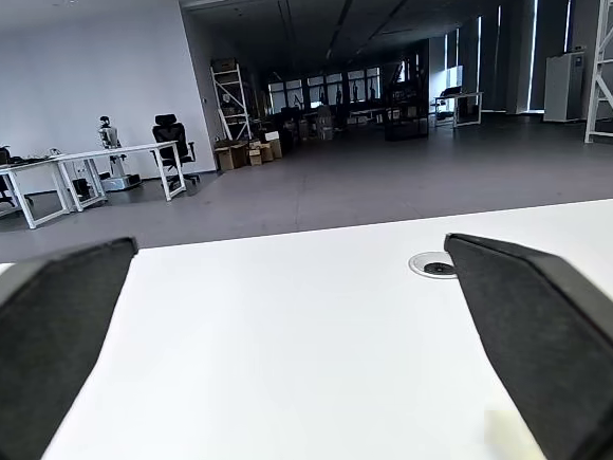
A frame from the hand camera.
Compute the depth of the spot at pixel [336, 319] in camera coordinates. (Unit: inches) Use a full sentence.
Seen from the camera, the spot at pixel [336, 319] lies at a depth of 12.0 inches.
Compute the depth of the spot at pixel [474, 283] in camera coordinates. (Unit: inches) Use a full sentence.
Seen from the camera, the spot at pixel [474, 283] lies at a depth of 3.2 inches.
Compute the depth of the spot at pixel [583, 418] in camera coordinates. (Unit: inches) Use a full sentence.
Seen from the camera, the spot at pixel [583, 418] lies at a depth of 1.9 inches.
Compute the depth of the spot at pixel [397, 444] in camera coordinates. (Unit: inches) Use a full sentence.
Seen from the camera, the spot at pixel [397, 444] lies at a depth of 7.3 inches.
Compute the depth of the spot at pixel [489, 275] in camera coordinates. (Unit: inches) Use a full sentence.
Seen from the camera, the spot at pixel [489, 275] lies at a depth of 2.9 inches.
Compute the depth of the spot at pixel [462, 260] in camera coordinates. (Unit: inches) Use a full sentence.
Seen from the camera, the spot at pixel [462, 260] lies at a depth of 3.4 inches.
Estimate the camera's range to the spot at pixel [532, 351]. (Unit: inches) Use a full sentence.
The range from the camera to the spot at pixel [532, 351] is 2.4 inches.
